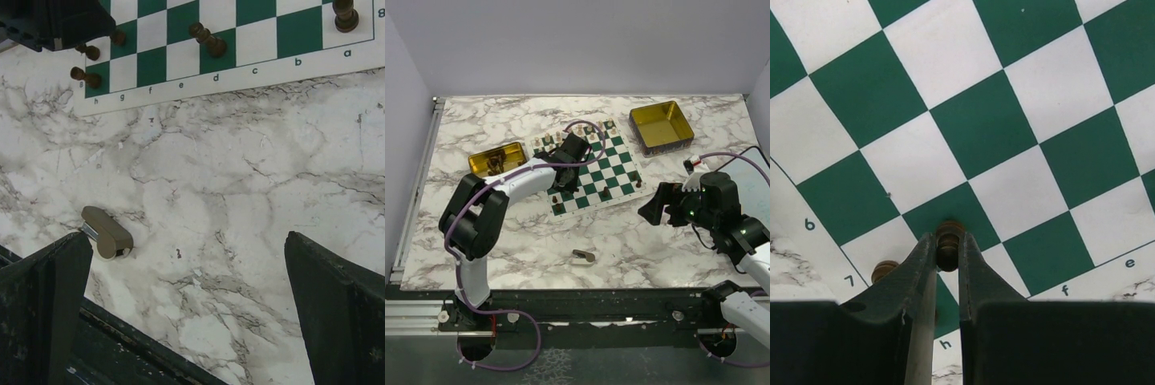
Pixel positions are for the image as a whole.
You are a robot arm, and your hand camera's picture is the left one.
1. How far left/right must the TCP travel to sit in line with the board @ (241, 40)? Round it.
Best guess: 4 cm right.
